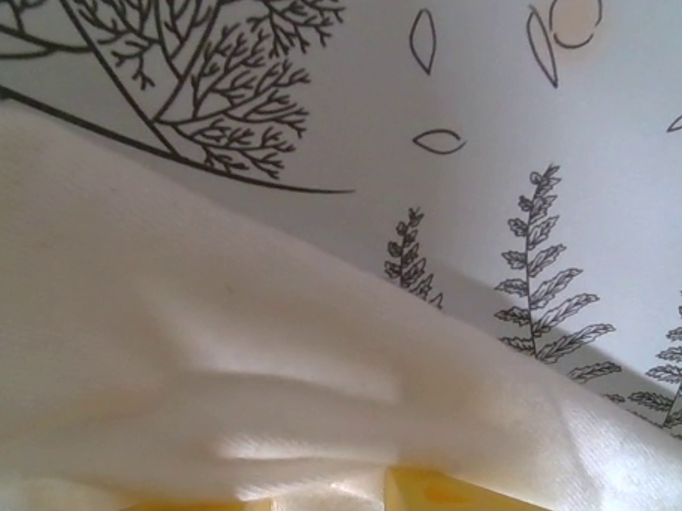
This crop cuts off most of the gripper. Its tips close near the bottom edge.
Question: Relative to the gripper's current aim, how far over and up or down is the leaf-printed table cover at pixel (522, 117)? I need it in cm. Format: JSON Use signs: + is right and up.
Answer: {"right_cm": 2.5, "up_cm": 5.8}

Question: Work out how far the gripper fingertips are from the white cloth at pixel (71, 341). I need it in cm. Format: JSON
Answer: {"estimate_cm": 4.7}

